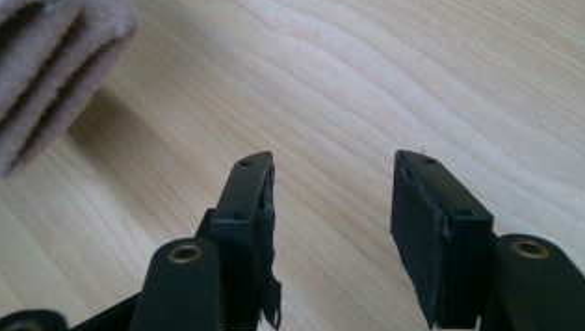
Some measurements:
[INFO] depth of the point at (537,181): 15.7 cm.
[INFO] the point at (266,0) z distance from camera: 20.1 cm.
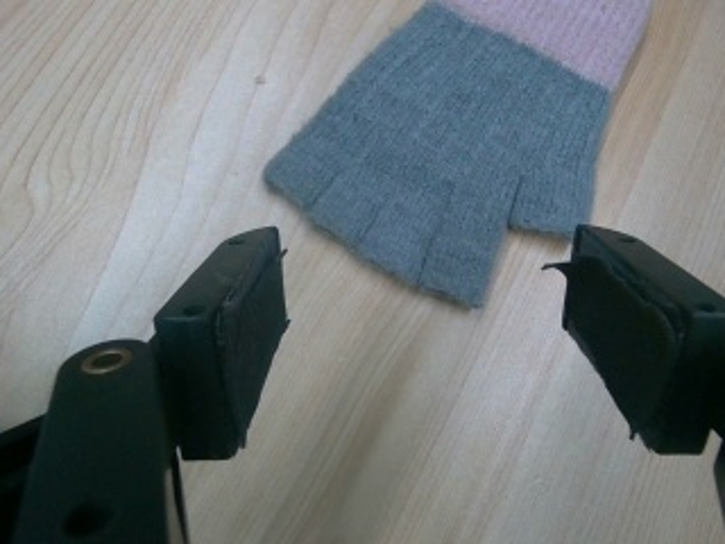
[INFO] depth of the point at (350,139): 19.0 cm.
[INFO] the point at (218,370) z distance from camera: 7.6 cm.
